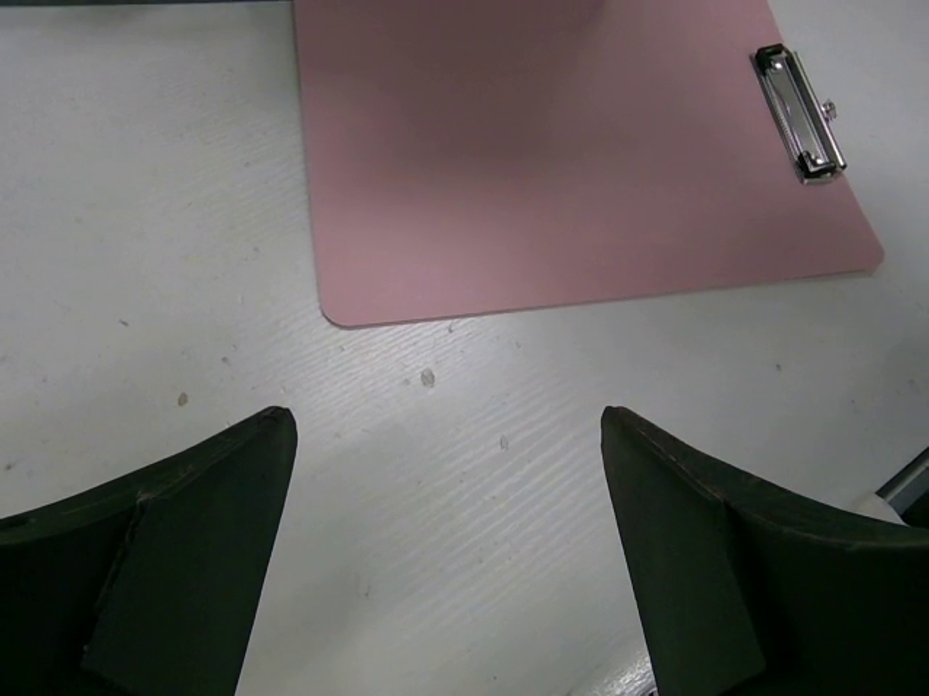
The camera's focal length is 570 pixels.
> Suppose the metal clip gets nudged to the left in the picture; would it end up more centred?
yes
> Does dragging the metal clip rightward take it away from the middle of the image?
yes
